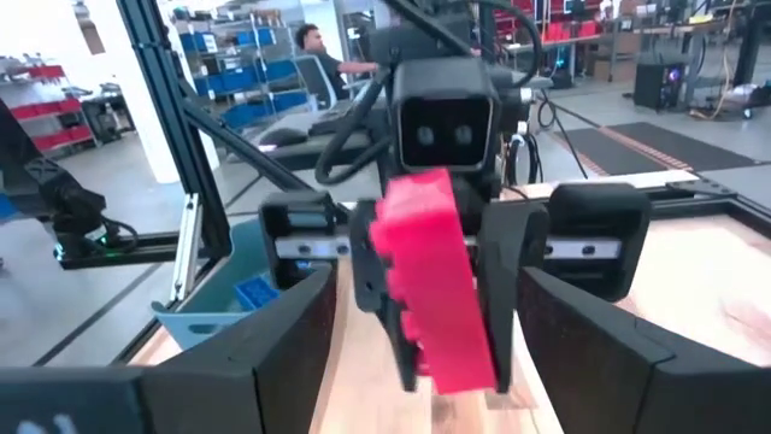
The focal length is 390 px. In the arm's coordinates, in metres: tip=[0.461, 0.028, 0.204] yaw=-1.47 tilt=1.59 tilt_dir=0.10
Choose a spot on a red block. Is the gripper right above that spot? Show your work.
Red block: pixel (416, 234)
Spot straight below the gripper: (428, 285)
Offset right in the picture ≈ -0.001 m
Offset up in the picture ≈ -0.003 m
Picture right, in the arm's axes = (cos(yaw), sin(yaw)) = (cos(-1.47), sin(-1.47)) = (0.101, -0.995)
Picture up, in the arm's axes = (-sin(yaw), cos(yaw)) = (0.995, 0.101)
Move = offset right × picture right + offset up × picture up = -0.001 × (0.101, -0.995) + (-0.003) × (0.995, 0.101) = (-0.003, 0.001) m
Target = tip + move = (0.461, 0.028) + (-0.003, 0.001) = (0.458, 0.029) m
Distance to move = √((-0.003)² + 0.001²) = 0.003 m
Lined up (within 0.02 m)? 0.003 < 0.02, so yes
